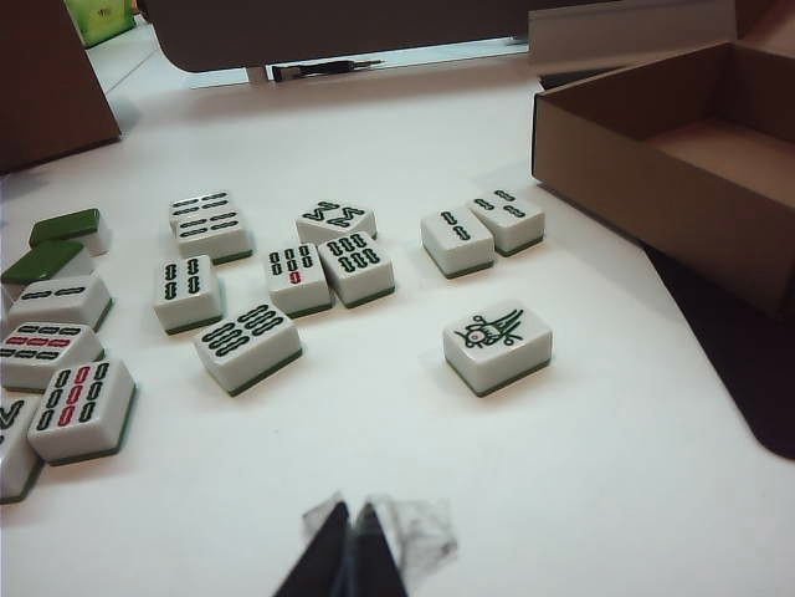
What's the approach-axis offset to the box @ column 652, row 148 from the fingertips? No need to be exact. About 9 inches.
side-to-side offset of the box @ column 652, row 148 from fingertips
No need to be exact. Probably 5 inches right.
